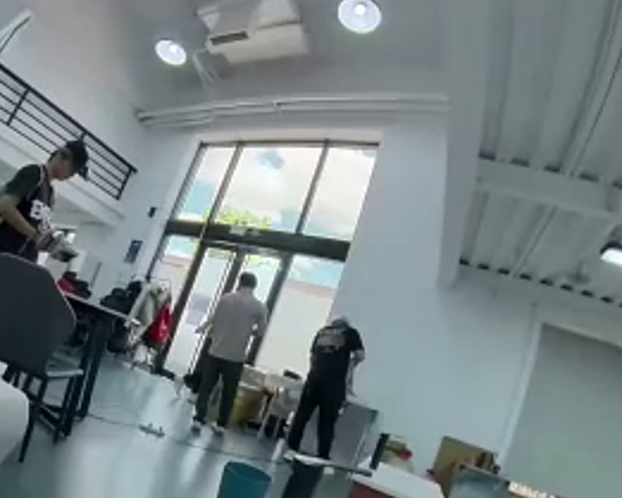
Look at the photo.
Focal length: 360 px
<question>How far back from the lens is the spot at column 520, row 310 (m)? A rough figure will do. Reply in plain English.</question>
<answer>The camera is 3.9 meters from the spot at column 520, row 310.</answer>
<question>distance from camera to the spot at column 132, row 34 (m)? A rough figure will do. Reply in plain English.</question>
<answer>About 5.5 meters.</answer>
<question>what is distance of the spot at column 394, row 289 to the camera
In m, please. A rough figure will do. Reply in plain English.</question>
<answer>4.3 meters or so.</answer>
<question>Please compute the straight-line distance between the spot at column 394, row 289 and the spot at column 453, row 444. In m, please. A rough figure will do. Reply in plain English.</question>
<answer>Approximately 1.8 meters.</answer>
<question>Measure the spot at column 132, row 34 to the spot at column 229, row 141, straight line. In m, please. A rough figure will do. Reply in plain English.</question>
<answer>It comes to 2.6 meters.</answer>
<question>The spot at column 520, row 310 to the spot at column 489, row 411, how far (m)? A rough figure will do. Reply in plain English.</question>
<answer>That's roughly 1.1 meters.</answer>
<question>Please tell me the depth of the spot at column 453, row 444 as seen from the camera. In m, please. A rough figure will do. Reply in plain English.</question>
<answer>Its depth is about 3.4 meters.</answer>
<question>Compute the depth of the spot at column 137, row 375 in camera coordinates. In m, please. A rough figure will do. Reply in plain English.</question>
<answer>3.9 meters.</answer>
